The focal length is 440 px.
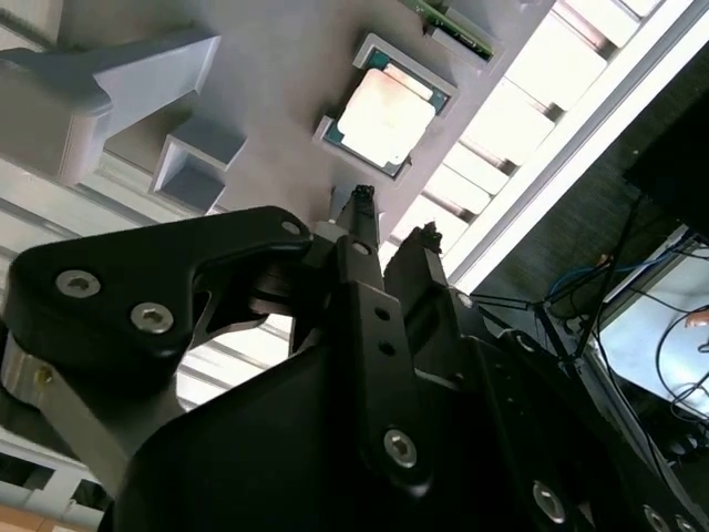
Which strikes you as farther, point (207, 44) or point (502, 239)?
point (502, 239)

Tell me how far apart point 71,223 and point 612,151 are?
121.4 cm

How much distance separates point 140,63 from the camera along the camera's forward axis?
15.7cm

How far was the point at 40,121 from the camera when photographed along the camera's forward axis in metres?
0.118

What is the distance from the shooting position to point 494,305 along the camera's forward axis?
1.271 m

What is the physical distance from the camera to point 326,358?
0.277 ft

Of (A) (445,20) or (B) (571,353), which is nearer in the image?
(A) (445,20)

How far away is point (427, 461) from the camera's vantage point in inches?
2.53

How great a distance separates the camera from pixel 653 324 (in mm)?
1240

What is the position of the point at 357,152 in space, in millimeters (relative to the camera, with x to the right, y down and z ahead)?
(3, -64, 252)

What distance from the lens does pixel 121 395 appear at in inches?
2.69

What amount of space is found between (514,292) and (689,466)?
107.6 centimetres

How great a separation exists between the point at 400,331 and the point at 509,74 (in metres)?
0.209

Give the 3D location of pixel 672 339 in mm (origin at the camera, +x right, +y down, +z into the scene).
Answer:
(937, 221, 1271)

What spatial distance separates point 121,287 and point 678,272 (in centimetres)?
139.0

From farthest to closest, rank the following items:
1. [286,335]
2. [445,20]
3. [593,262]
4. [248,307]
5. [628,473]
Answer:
[593,262], [286,335], [445,20], [248,307], [628,473]

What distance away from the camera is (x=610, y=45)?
237 mm
